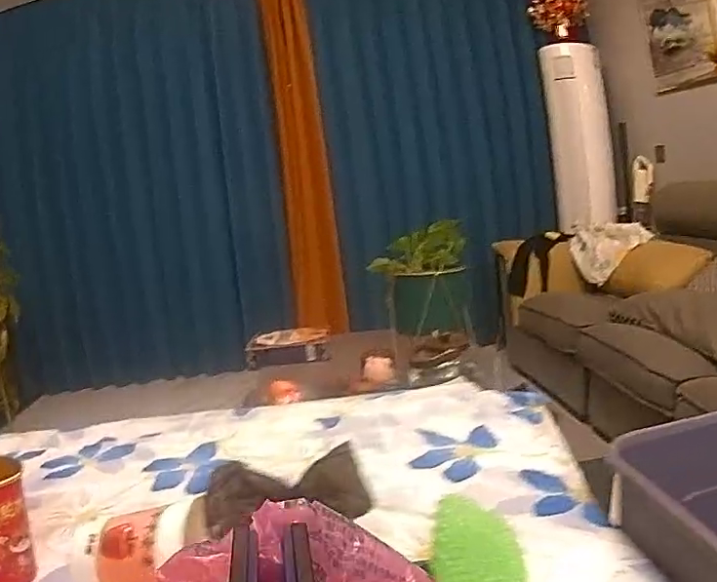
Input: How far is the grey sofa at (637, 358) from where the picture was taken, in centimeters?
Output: The range from the camera to the grey sofa at (637, 358) is 165.7 centimeters.
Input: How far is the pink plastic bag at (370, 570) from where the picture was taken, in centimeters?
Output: The range from the camera to the pink plastic bag at (370, 570) is 12.5 centimeters.
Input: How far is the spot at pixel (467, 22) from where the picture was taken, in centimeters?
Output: The range from the camera to the spot at pixel (467, 22) is 331.2 centimeters.
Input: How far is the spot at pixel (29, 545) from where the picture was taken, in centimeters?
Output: The range from the camera to the spot at pixel (29, 545) is 33.4 centimeters.
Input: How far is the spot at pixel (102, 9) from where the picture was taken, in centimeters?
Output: The range from the camera to the spot at pixel (102, 9) is 309.6 centimeters.
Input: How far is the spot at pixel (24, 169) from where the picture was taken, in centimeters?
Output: The range from the camera to the spot at pixel (24, 169) is 311.7 centimeters.
